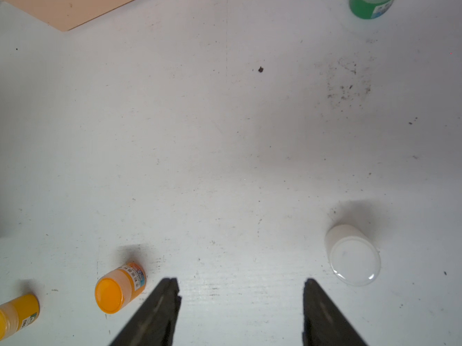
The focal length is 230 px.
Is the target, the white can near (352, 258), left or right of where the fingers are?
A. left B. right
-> B
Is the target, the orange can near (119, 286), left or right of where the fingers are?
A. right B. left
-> B
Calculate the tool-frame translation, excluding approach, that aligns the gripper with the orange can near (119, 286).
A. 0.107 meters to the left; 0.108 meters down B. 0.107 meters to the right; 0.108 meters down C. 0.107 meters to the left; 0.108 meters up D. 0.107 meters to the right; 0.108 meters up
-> A
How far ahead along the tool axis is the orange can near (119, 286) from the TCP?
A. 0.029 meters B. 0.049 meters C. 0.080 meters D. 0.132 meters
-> C
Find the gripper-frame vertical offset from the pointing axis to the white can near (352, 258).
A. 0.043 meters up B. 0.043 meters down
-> B
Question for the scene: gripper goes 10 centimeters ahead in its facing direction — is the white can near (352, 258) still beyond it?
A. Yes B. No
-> B
